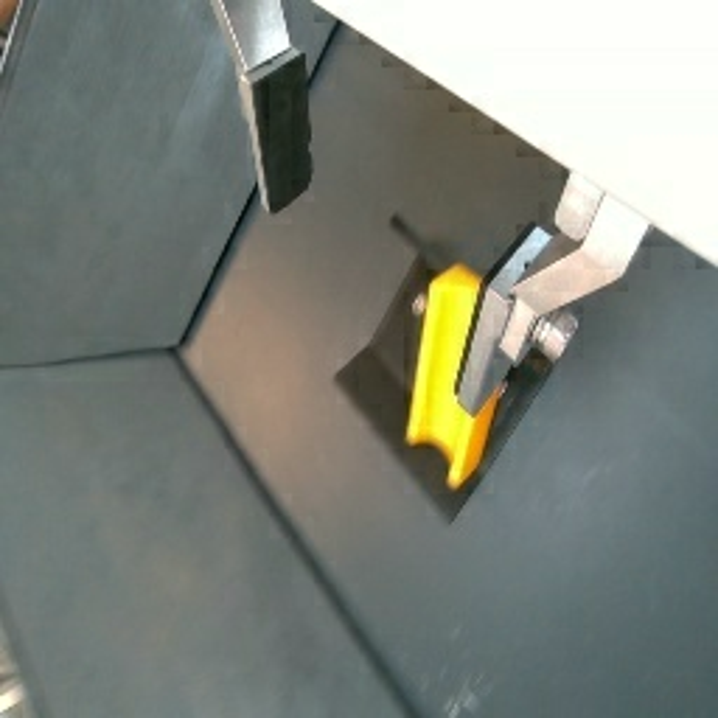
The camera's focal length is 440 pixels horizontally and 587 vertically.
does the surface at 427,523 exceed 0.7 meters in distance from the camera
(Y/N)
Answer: N
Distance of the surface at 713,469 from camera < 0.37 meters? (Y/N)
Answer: Y
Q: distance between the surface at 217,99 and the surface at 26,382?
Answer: Around 0.289 meters
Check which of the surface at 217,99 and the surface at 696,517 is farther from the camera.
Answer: The surface at 217,99
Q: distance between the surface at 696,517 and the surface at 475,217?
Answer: Around 0.208 meters
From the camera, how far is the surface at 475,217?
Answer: Around 0.336 meters
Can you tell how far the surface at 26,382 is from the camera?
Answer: Around 0.439 meters
